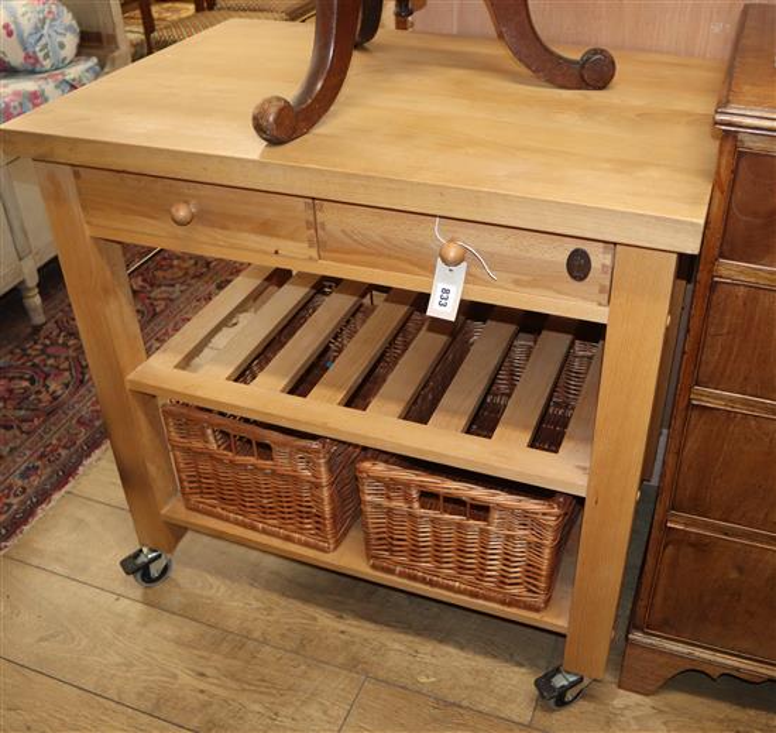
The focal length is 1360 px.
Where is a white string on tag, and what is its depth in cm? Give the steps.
Location: (464, 247)
Edges: (433, 225), (497, 278)
Span in pixels = sqrt((497 - 433)^2 + (278 - 225)^2) = 83 px
Actual span ≈ 11.8 cm
Depth = focal length * actual span / span in pixels = 1360 * 11.8 / 83 = 193.3 cm
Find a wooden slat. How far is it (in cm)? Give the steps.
Location: (364, 427)
Edges: (131, 376), (584, 478)
Span in pixels = sqrt((584 - 131)^2 + (478 - 376)^2) = 464 px
Actual span ≈ 74.6 cm
Depth = focal length * actual span / span in pixels = 1360 * 74.6 / 464 = 218.7 cm
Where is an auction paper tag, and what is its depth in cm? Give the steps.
Location: (446, 291)
Edges: (442, 318), (450, 267)
Span in pixels = sqrt((450 - 442)^2 + (318 - 267)^2) = 52 px
Actual span ≈ 7.4 cm
Depth = focal length * actual span / span in pixels = 1360 * 7.4 / 52 = 193.5 cm
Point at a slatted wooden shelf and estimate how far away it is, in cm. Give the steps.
Location: (383, 420)
Edges: (175, 335), (590, 420)
Span in pixels = sqrt((590 - 175)^2 + (420 - 335)^2) = 424 px
Actual span ≈ 71.9 cm
Depth = focal length * actual span / span in pixels = 1360 * 71.9 / 424 = 230.6 cm
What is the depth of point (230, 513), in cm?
244.6
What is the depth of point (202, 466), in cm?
241.2
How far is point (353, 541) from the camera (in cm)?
239.6
